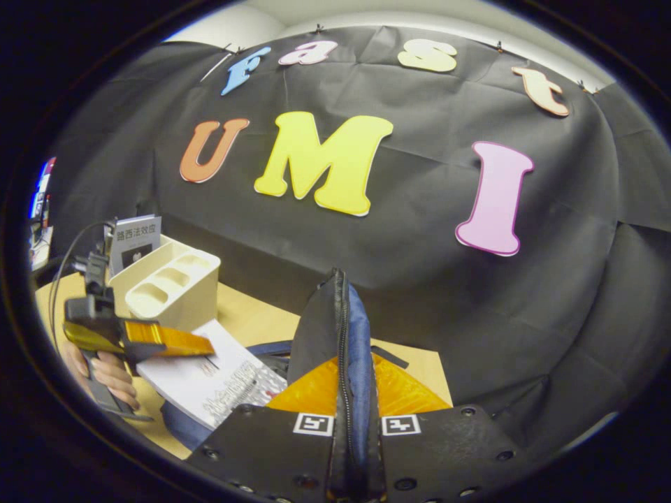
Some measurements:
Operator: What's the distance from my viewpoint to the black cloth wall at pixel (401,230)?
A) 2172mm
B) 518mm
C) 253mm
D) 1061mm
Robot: B) 518mm
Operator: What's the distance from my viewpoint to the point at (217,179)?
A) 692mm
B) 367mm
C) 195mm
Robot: A) 692mm
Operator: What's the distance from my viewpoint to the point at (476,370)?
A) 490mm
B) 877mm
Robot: A) 490mm
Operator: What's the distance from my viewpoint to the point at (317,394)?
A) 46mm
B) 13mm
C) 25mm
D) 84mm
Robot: D) 84mm
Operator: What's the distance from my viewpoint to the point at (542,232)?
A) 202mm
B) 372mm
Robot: B) 372mm
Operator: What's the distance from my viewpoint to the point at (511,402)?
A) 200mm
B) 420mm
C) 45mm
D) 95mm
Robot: B) 420mm
